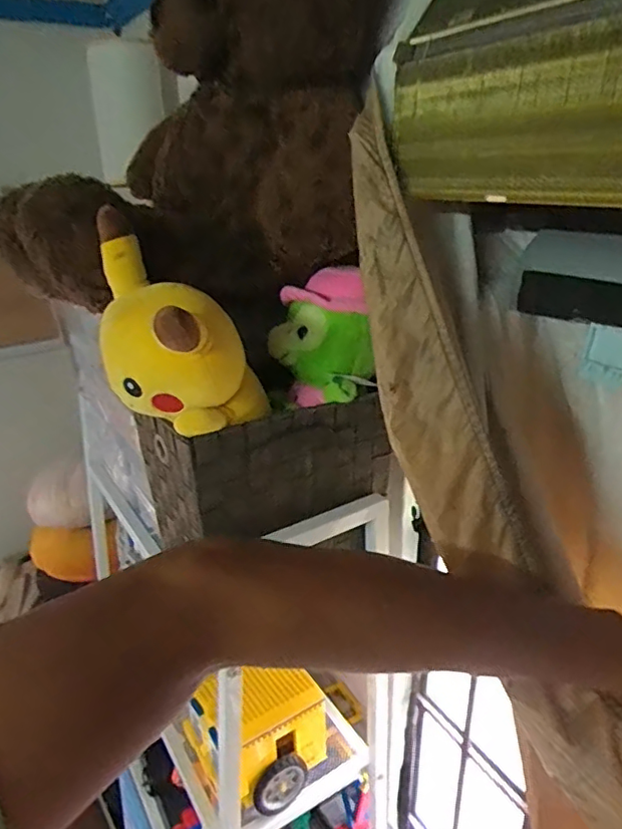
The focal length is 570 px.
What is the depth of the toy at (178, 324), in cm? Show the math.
Endpoints: (103, 207), (207, 435)
Physical size: about 21.8 cm
Size in the image = sqrt((207 - 103)^2 + (435 - 207)^2) = 251 px
Distance from the camera = focal length * physical size / size in the image = 570 * 21.8 / 251 = 49.5 cm
